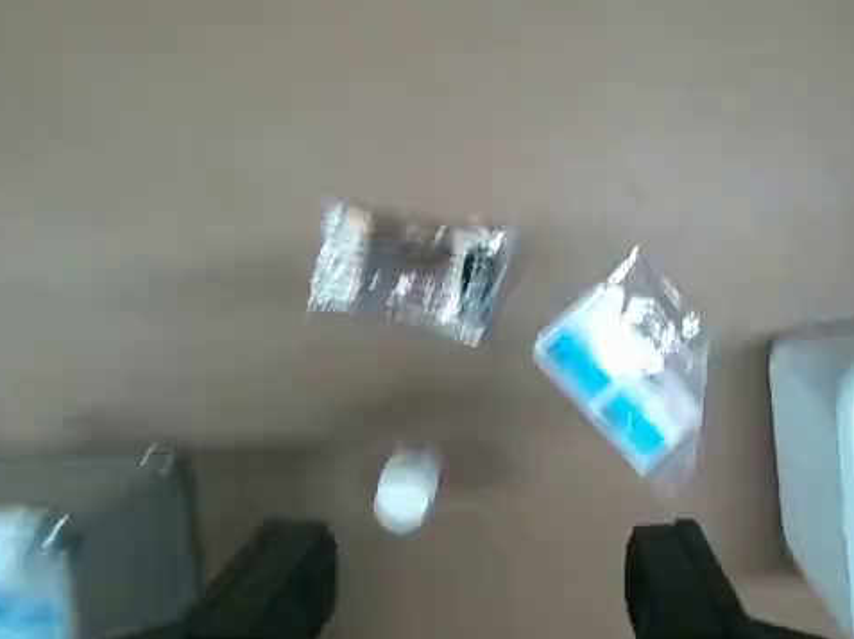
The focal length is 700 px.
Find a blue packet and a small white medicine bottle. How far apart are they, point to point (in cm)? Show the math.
Blue packet: pixel (625, 364), depth ≈ 43.2 cm
Small white medicine bottle: pixel (407, 485), depth ≈ 37.2 cm
Gap in the image plane ≈ 14.0 cm
Depth gap = 43.2 − 37.2 = 6.0 cm
Distance = √(gap in the image plane² + depth gap²) = √(14.0² + 6.0²) = 15.2 cm
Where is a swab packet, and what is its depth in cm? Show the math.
Pixel: (410, 271)
Opposite edges: (315, 254), (498, 288)
Size in pixels = √((498 − 315)² + (288 − 254)²) = 186 px
Actual size ≈ 11.5 cm
Depth = focal length × actual size / size in pixels = 700 × 11.5 / 186 = 43.3 cm
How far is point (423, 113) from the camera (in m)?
0.416
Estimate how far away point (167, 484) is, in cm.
41.1
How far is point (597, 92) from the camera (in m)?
0.412
